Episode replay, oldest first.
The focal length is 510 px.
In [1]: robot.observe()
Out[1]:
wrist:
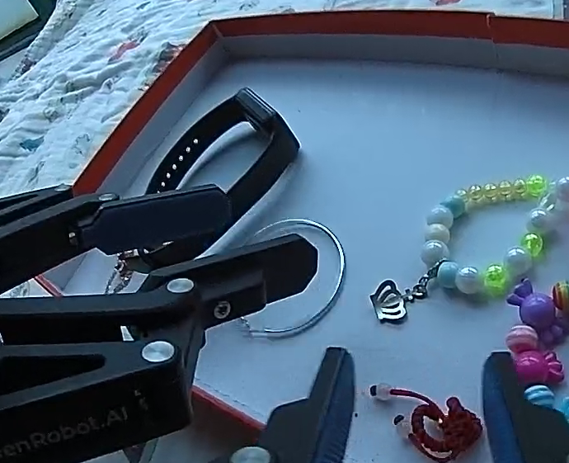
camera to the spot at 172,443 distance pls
~18.5 cm
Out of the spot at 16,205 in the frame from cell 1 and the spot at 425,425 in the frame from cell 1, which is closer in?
the spot at 425,425 in the frame from cell 1
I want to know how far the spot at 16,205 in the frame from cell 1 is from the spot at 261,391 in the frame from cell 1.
~11.7 cm
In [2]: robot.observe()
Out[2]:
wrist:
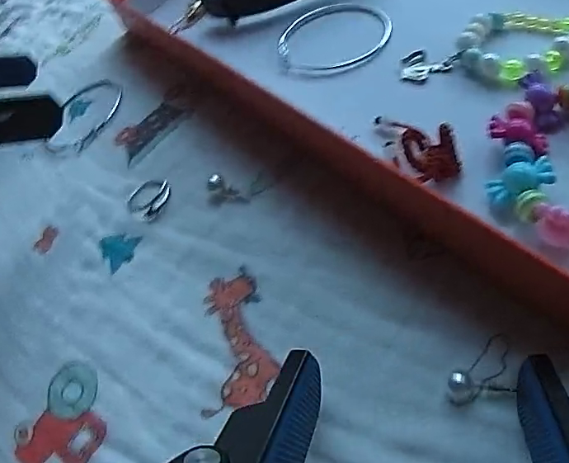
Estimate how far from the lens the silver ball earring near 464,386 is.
~12.1 cm
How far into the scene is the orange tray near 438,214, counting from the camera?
~13.0 cm
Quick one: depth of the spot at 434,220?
~13.3 cm
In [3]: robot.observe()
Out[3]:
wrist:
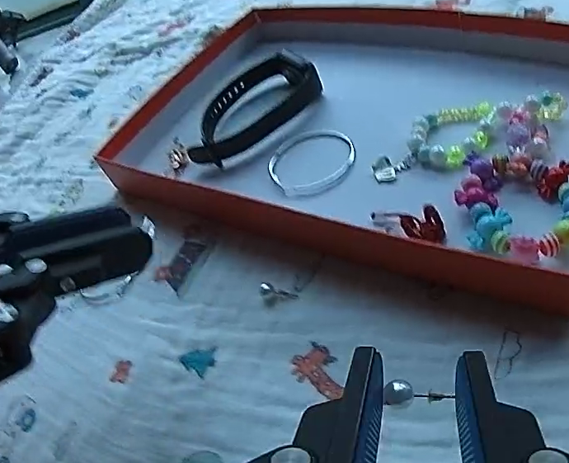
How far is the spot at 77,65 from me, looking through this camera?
~56.0 cm
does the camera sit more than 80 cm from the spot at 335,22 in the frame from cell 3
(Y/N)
N
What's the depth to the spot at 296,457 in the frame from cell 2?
~10.0 cm
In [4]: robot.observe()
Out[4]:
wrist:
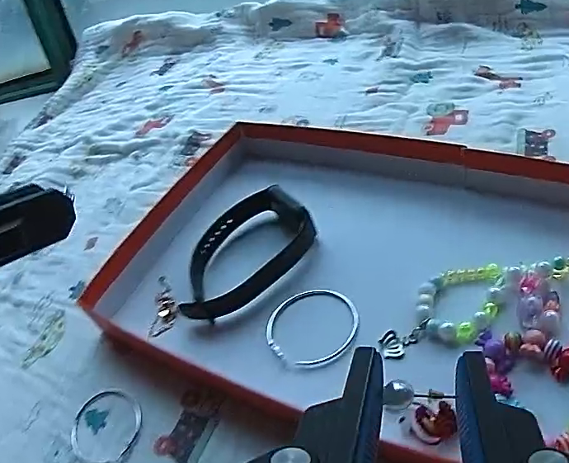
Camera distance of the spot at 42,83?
~80.0 cm
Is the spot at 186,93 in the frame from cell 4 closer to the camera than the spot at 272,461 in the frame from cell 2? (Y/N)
N
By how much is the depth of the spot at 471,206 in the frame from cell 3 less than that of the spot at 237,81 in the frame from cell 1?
8.4 cm
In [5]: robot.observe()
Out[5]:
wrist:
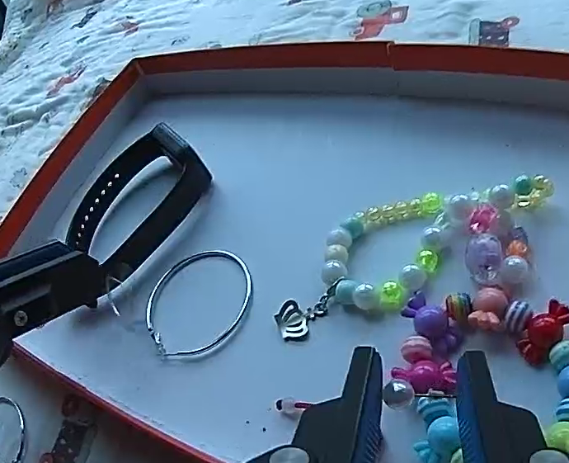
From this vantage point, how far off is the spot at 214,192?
~24.8 cm
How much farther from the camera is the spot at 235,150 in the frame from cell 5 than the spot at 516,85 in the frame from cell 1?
5.7 cm
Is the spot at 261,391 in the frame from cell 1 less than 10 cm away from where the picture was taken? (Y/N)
N
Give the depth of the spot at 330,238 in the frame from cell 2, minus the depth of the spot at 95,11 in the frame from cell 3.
-47.3 cm
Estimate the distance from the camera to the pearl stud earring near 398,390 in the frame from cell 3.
~18.3 cm
